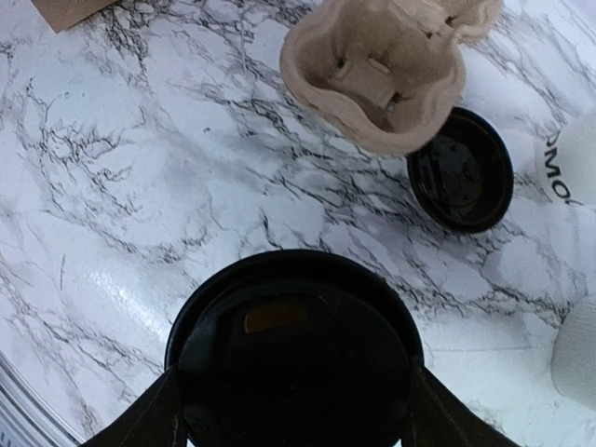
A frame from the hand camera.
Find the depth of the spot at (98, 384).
Roughly 20.0 centimetres from the viewpoint.
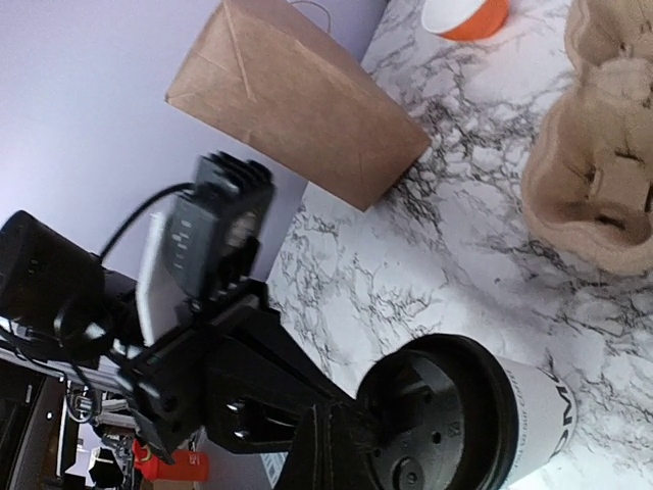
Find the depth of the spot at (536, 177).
Roughly 18.2 centimetres from the viewpoint.
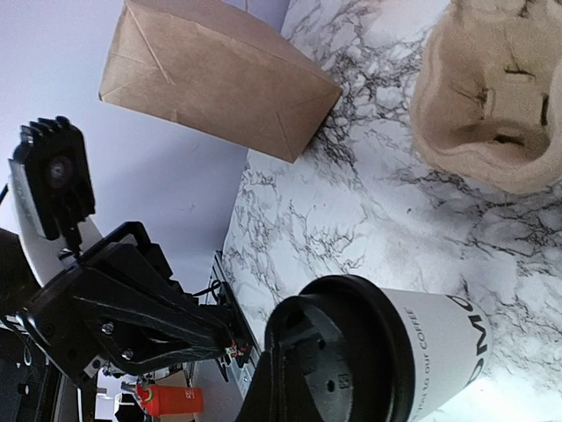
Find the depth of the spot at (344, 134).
Roughly 32.2 centimetres from the viewpoint.
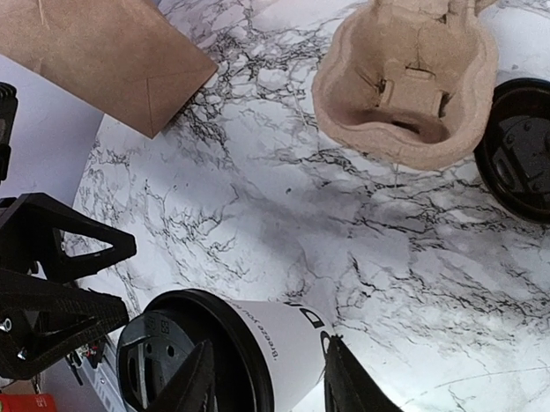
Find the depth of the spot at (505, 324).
Roughly 13.6 centimetres from the viewpoint.
